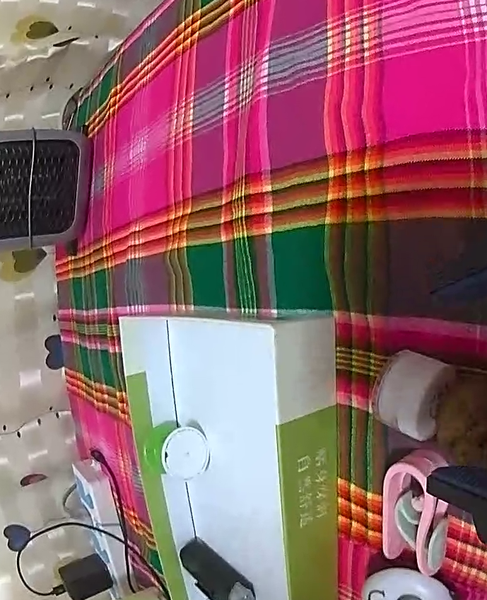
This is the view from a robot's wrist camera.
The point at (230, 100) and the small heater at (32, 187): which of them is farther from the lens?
the small heater at (32, 187)
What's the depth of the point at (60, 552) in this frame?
565 mm
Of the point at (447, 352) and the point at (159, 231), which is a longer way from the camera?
the point at (159, 231)
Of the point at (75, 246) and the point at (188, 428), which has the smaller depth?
the point at (188, 428)
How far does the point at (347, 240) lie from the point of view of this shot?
170 mm
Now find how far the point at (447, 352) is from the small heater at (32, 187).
385 mm
